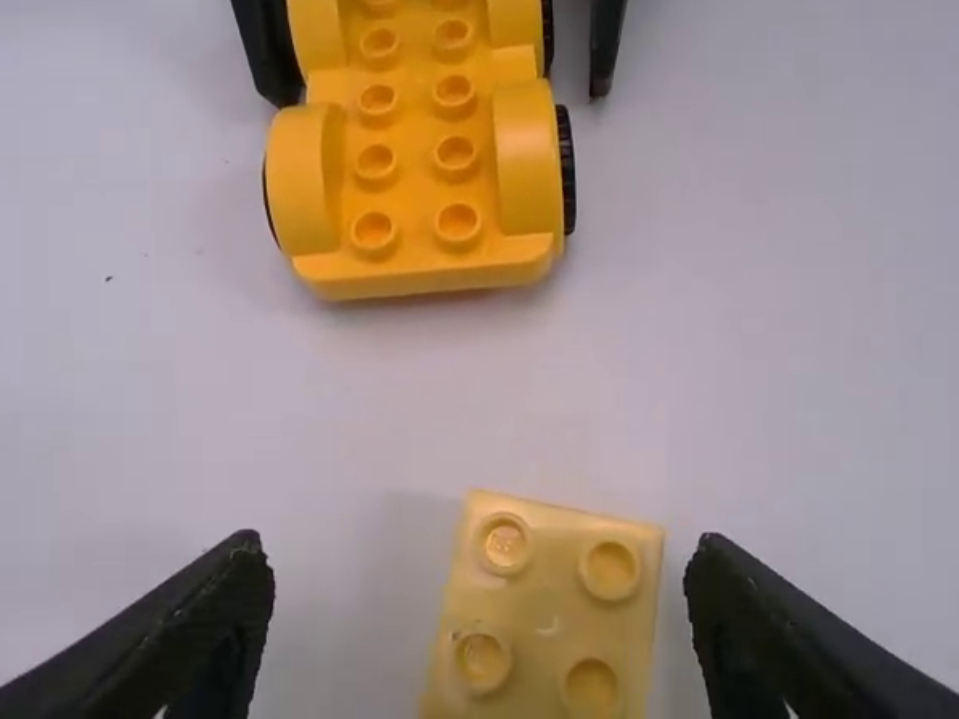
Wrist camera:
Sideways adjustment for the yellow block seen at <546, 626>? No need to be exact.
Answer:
1 cm right.
